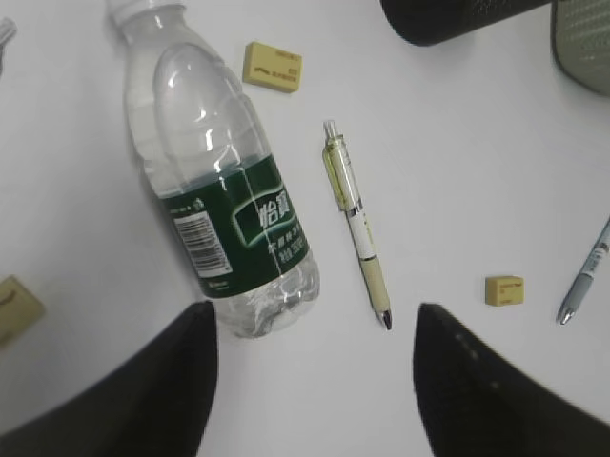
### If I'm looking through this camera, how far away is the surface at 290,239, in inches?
It's roughly 8.7 in from the lens.

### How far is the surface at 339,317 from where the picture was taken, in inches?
Around 12.0 in.

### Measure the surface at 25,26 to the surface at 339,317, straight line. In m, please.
Looks like 0.232 m.

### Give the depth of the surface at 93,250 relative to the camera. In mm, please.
229 mm from the camera.

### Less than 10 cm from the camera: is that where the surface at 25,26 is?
No.

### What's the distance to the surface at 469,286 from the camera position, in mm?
Looks like 367 mm.

